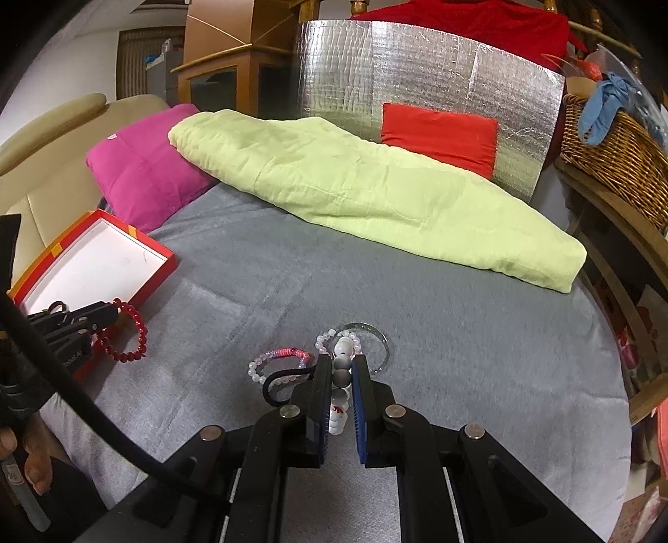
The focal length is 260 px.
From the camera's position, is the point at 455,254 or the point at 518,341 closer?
the point at 518,341

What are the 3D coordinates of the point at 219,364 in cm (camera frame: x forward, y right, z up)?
(24.2, -12.4, -7.3)

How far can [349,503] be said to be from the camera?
0.157 metres

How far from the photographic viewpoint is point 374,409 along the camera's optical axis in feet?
0.249

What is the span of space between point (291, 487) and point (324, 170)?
1.453 feet

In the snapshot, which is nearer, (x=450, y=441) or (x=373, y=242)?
(x=450, y=441)

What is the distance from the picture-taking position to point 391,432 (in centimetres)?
6.9

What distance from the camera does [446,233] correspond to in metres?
0.396

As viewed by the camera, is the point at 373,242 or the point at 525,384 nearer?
the point at 525,384

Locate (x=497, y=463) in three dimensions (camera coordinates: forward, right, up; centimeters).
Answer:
(4.8, 4.3, -4.5)

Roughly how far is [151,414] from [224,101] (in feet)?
3.422

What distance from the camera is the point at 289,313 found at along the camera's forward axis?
0.981 feet

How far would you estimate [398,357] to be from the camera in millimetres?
262

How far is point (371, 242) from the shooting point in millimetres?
418

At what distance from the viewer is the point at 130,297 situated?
277 millimetres

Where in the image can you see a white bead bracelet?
[341,376]

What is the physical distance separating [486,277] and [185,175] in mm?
634

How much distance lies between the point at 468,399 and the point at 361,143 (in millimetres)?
630
